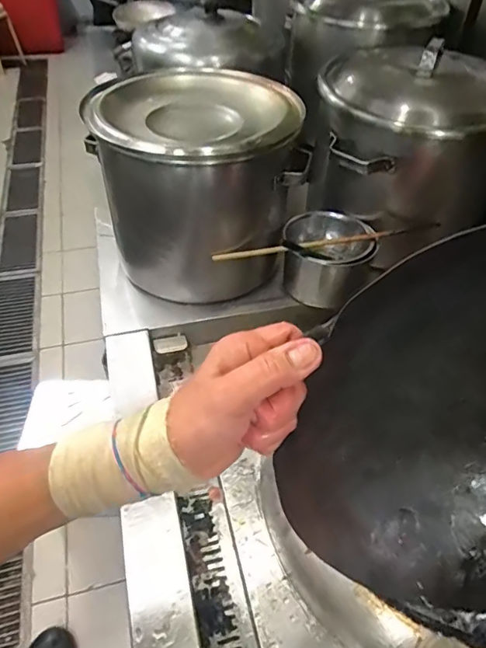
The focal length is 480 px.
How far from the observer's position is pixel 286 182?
820mm

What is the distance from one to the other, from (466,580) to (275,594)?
25.2 cm

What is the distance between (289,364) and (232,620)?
0.49m

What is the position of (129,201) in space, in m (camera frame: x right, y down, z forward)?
(-0.197, -0.212, 0.828)

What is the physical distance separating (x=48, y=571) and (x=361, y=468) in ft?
3.94

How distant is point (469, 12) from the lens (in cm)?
104.5

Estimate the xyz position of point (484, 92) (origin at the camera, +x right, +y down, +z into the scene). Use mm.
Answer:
(456, -437, 903)

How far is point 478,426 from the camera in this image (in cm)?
51.8

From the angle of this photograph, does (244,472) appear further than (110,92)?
No

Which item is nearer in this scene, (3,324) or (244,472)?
(244,472)

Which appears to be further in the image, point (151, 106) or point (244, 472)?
point (151, 106)

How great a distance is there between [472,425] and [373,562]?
0.18 m

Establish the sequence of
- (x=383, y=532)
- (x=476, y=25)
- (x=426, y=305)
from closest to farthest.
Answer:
(x=426, y=305), (x=383, y=532), (x=476, y=25)

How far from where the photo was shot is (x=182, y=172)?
29.82 inches

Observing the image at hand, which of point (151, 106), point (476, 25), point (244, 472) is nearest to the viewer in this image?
point (244, 472)

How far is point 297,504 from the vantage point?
1.426 feet

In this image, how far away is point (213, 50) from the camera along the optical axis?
1047 millimetres

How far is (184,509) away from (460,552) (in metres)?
0.38

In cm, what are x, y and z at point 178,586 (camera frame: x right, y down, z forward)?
(-8.1, 32.9, 60.0)

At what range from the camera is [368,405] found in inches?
18.41

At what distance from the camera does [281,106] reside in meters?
0.81

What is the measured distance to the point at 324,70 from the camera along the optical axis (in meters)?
0.94

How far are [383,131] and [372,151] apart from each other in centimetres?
3.8
